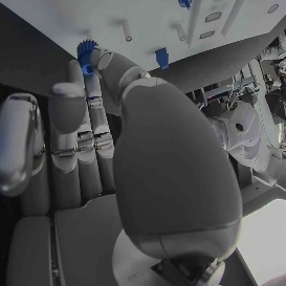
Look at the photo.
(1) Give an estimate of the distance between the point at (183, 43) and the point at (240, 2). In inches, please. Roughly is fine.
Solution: 4 inches.
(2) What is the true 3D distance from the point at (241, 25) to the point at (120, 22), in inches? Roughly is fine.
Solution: 8 inches.
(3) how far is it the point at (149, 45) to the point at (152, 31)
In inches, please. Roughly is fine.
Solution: 1 inch.
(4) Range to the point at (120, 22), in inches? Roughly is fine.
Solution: 5 inches.
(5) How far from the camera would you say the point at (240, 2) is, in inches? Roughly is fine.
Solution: 5 inches.
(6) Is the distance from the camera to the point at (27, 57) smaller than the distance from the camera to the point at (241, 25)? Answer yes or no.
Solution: Yes.
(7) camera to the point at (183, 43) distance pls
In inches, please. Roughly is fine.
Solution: 8 inches.
